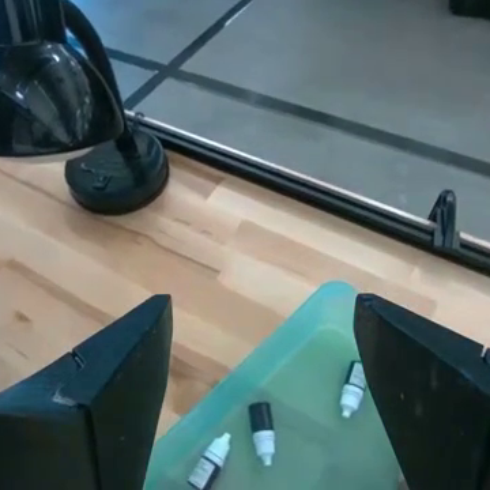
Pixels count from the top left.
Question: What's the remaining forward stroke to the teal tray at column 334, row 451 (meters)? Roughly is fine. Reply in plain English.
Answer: 0.19 m along the approach axis.

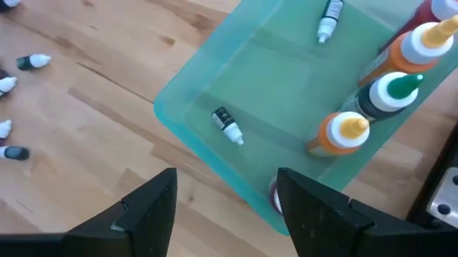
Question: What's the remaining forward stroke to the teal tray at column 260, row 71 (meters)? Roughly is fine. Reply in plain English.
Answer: 0.22 m along the approach axis.

